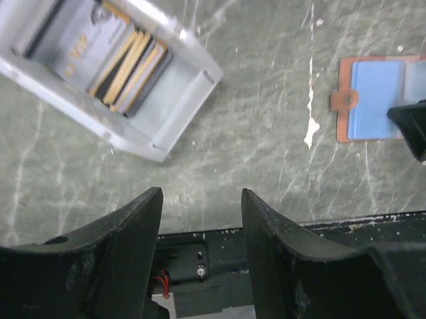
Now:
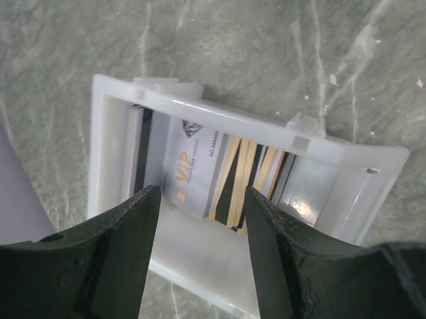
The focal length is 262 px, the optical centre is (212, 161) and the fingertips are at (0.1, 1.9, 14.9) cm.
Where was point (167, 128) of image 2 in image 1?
[75, 11]
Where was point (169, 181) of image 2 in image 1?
[61, 55]
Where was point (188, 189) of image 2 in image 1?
[79, 65]
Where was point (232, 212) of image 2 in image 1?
[111, 92]
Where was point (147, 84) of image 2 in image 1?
out of view
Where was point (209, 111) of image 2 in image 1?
out of view
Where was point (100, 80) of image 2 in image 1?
out of view
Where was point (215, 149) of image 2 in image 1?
[114, 39]
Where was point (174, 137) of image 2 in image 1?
[79, 20]
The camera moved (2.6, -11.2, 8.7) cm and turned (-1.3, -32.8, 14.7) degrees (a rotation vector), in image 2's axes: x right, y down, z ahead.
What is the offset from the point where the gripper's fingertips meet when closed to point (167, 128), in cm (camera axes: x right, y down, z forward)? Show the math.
Match in image 1: (75, 11)
Lens distortion: small
With the camera's turn undone = (75, 11) rotated by (1.3, 32.8, -14.7) degrees = (205, 42)
Shift in y = 42 − 128 = -86 px
Pixels from centre = 42 − 161 = -119 px
Depth = (focal length × move down − pixels from centre × move ahead) ÷ shift = (262 × (-11.2) − (-119) × 8.7) ÷ (-86) = (-2934.4 − (-1035.3)) ÷ (-86) = -1899.1 ÷ (-86) = 22.1 cm
Right of the camera = (x − centre x) × depth ÷ focal length = (167 − 212) × 22.1 ÷ 262 = -3.8 cm
Down from the camera = (y − centre y) × depth ÷ focal length = (128 − 161) × 22.1 ÷ 262 = -2.8 cm
Offset = (right, down, depth) − fingertips = (-3.8, -2.8, 22.1) − (0.1, 1.9, 14.9) = (-3.9, -4.7, 7.2) cm
Is that point where the fingertips would close? no
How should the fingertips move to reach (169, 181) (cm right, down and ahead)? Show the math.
Match in image 1: (61, 55)
Lens distortion: small
With the camera's turn undone = (61, 55) rotated by (1.3, 32.8, -14.7) degrees = (205, 83)
Shift in y = 83 − 181 = -98 px
Pixels from centre = 83 − 161 = -78 px
Depth = (focal length × move down − pixels from centre × move ahead) ÷ shift = (262 × (-11.2) − (-78) × 8.7) ÷ (-98) = (-2934.4 − (-678.6)) ÷ (-98) = -2255.8 ÷ (-98) = 23.0 cm
Right of the camera = (x − centre x) × depth ÷ focal length = (169 − 212) × 23.0 ÷ 262 = -3.8 cm
Down from the camera = (y − centre y) × depth ÷ focal length = (181 − 161) × 23.0 ÷ 262 = 1.8 cm
Offset = (right, down, depth) − fingertips = (-3.8, 1.8, 23.0) − (0.1, 1.9, 14.9) = (-3.9, -0.1, 8.1) cm
Is that point where the fingertips would close? no
